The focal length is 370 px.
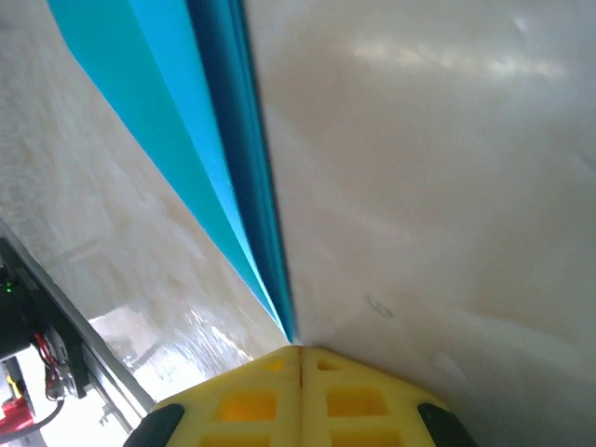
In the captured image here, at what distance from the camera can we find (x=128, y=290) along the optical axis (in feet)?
0.549

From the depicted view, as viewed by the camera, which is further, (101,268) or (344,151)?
(101,268)

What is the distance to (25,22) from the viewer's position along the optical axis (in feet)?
0.514

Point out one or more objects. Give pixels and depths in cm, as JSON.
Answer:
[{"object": "paper", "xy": [177, 112], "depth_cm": 9.8}]

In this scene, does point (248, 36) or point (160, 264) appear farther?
point (160, 264)

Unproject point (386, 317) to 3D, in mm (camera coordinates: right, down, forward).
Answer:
(18, 18, 73)

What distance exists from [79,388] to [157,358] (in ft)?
0.576

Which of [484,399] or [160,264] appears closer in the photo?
[484,399]

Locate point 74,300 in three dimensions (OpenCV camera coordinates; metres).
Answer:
(-0.152, 0.049, 0.246)

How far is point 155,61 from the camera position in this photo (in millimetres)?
97

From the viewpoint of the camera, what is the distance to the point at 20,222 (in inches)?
11.31

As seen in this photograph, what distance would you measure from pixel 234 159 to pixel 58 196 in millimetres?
163

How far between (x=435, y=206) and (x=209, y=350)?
0.100 metres

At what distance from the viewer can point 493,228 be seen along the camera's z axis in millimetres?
55

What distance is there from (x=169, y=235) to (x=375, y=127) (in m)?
0.086

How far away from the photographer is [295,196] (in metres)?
0.080

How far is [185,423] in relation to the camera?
0.059 m

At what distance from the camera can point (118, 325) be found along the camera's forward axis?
19.4 centimetres
